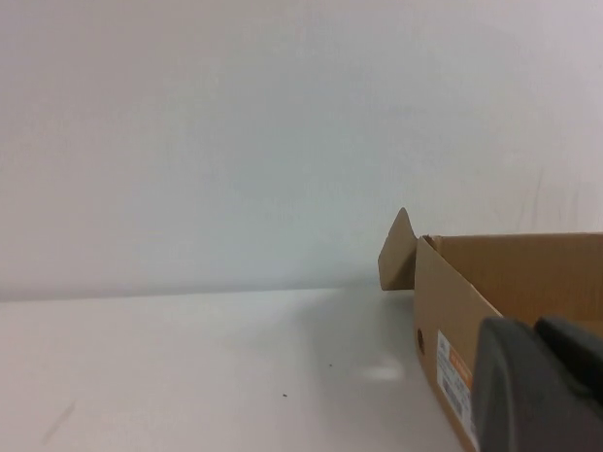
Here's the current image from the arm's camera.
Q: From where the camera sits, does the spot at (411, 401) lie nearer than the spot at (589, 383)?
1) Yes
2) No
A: 2) No
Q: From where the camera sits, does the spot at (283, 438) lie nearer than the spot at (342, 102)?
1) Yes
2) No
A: 1) Yes
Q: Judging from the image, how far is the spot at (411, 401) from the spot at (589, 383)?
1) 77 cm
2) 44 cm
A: 2) 44 cm
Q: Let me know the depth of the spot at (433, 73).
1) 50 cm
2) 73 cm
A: 2) 73 cm
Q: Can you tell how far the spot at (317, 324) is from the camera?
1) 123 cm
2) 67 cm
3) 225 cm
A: 2) 67 cm
